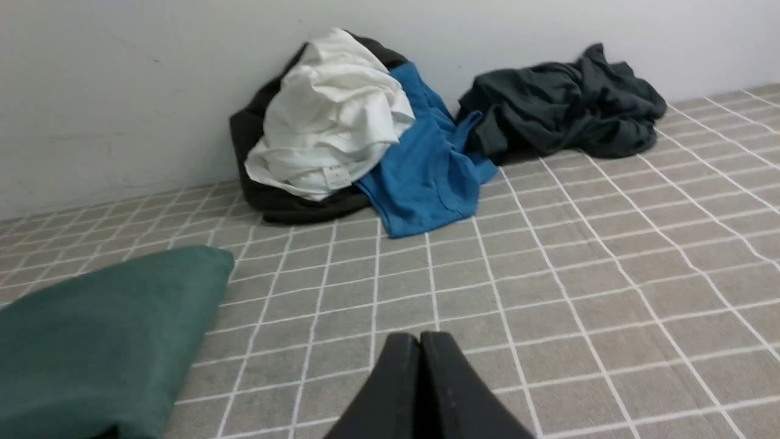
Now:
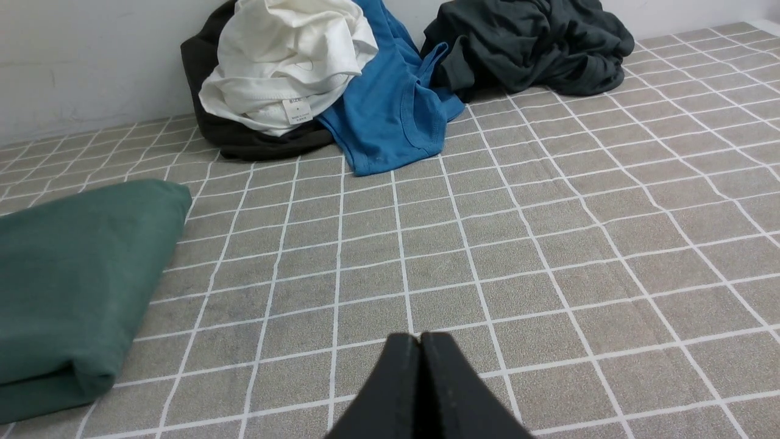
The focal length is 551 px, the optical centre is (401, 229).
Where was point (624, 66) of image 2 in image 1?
[656, 128]
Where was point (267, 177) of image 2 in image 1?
[306, 239]
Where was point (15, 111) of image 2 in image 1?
[74, 180]
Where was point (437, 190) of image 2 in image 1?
[471, 251]
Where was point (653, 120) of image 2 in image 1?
[687, 181]
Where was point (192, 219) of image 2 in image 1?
[234, 282]
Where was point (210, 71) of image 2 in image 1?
[256, 141]
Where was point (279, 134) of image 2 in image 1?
[318, 199]
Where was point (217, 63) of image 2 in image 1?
[262, 134]
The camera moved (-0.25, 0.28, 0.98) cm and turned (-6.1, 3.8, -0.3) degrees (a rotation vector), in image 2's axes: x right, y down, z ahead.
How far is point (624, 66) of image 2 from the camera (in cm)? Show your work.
Match in image 1: (656, 128)
Lens distortion: small
Without the rotation = (656, 128) rotated by (6.1, -3.8, 0.3) degrees = (619, 71)
Shift in x = 619 − 624 = -5 px, too small to triangulate
Depth ≈ 66.5 cm
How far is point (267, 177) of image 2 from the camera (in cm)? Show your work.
Match in image 1: (306, 239)
Lens distortion: small
Without the rotation = (306, 239) rotated by (6.1, -3.8, 0.3) degrees = (268, 179)
Shift in y = 179 − 177 = 2 px, too small to triangulate
Depth ≈ 55.4 cm
